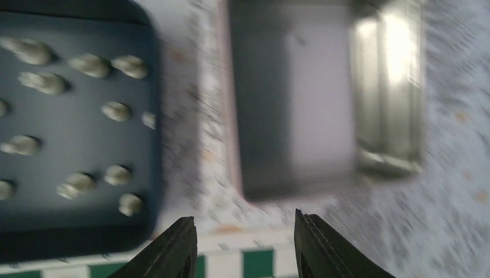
Looking down the gripper's axis, the fingertips are behind the white pawn at <22, 145> by one hundred three millimetres.
The side of the gripper that the white pawn at <22, 145> is on is the left.
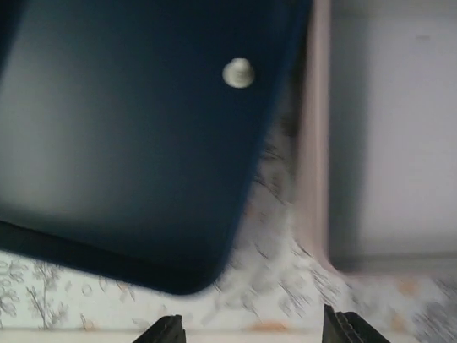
Looking down the gripper's axis, the fingertips are behind the dark blue tray at <80, 135> by one hundred forty millimetres.
The side of the gripper that the dark blue tray at <80, 135> is on is the left.
